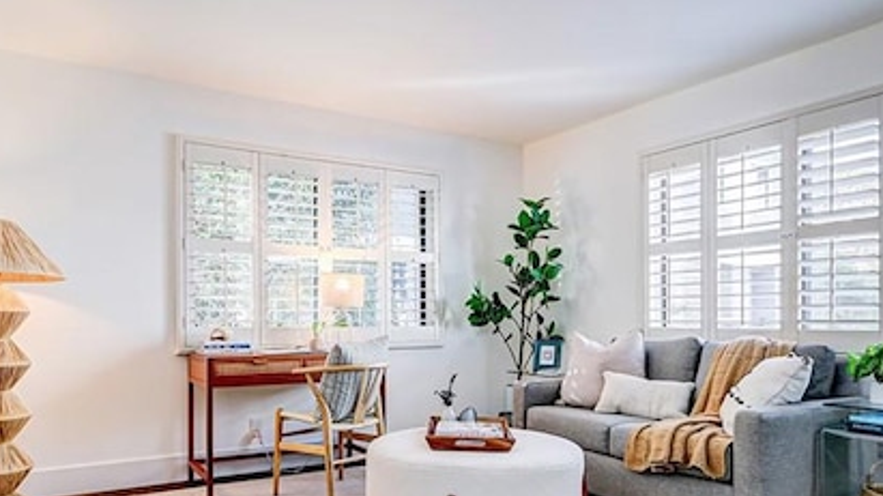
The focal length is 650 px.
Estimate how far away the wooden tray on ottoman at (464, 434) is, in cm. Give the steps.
Opposite edges: (425, 436), (514, 437)
Physical span ≈ 38.7 cm
Span in pixels = sqrt((514 - 425)^2 + (437 - 436)^2) = 89 px
Depth = focal length * physical span / span in pixels = 650 * 38.7 / 89 = 282.6 cm
